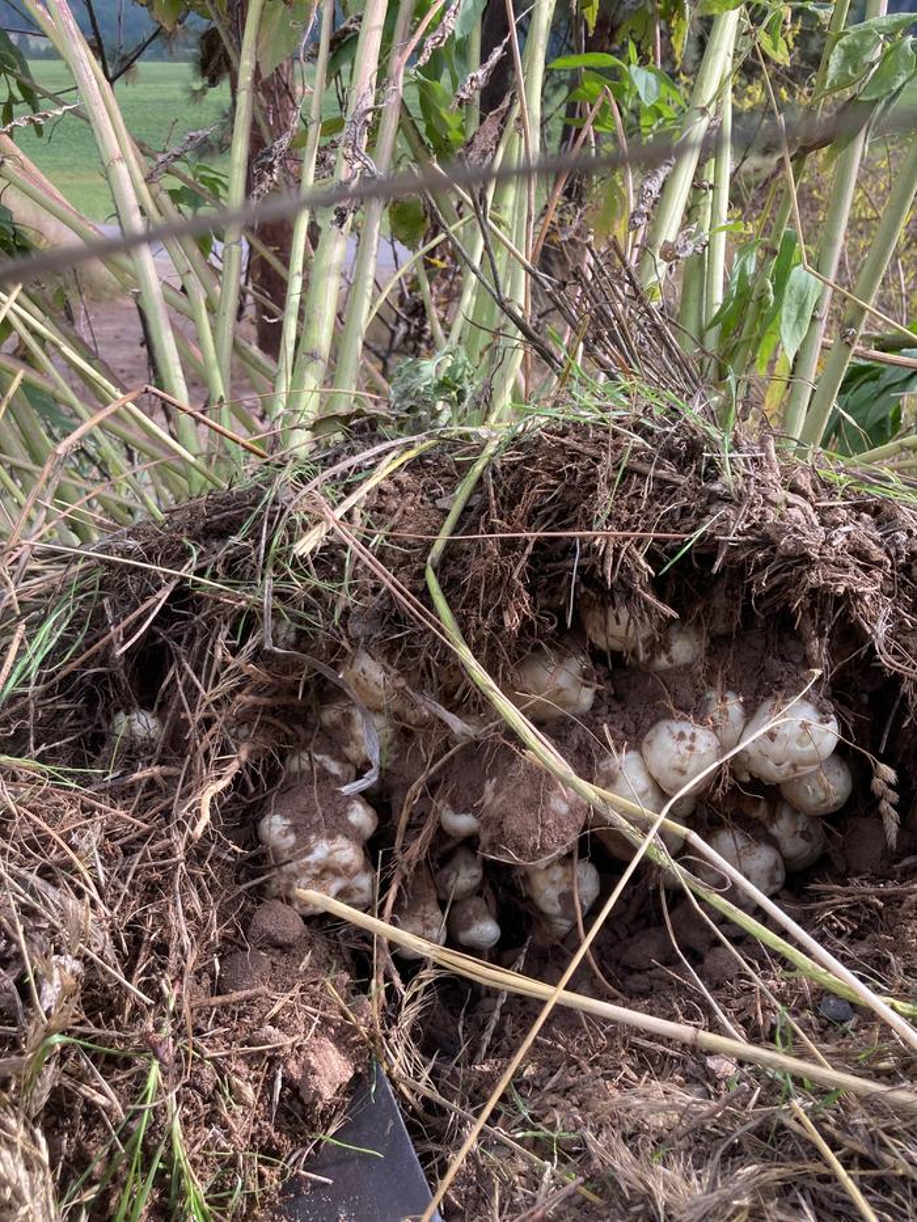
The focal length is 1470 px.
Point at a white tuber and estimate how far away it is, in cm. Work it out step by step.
Position in the image: (318, 845)
Edges: (304, 783), (330, 895)
Size in the image = sqrt((330 - 304)**2 + (895 - 783)**2) = 115 px
True size ~ 6.5 cm
Distance from the camera = focal length * true size / size in the image = 1470 * 6.5 / 115 = 83.1 cm
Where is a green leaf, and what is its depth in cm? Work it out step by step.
Position in the image: (797, 309)
Edges: (787, 359), (804, 269)
Size in the image = sqrt((804 - 787)**2 + (359 - 269)**2) = 92 px
True size ~ 5.5 cm
Distance from the camera = focal length * true size / size in the image = 1470 * 5.5 / 92 = 87.9 cm
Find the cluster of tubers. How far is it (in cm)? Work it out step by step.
Position in the image: (531, 810)
Edges: (117, 736), (835, 752)
Size in the image = sqrt((835 - 117)**2 + (752 - 736)**2) = 718 px
True size ~ 41.3 cm
Distance from the camera = focal length * true size / size in the image = 1470 * 41.3 / 718 = 84.6 cm
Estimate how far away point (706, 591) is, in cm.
83.6
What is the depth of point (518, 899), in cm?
88.7
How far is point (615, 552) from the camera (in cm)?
80.7
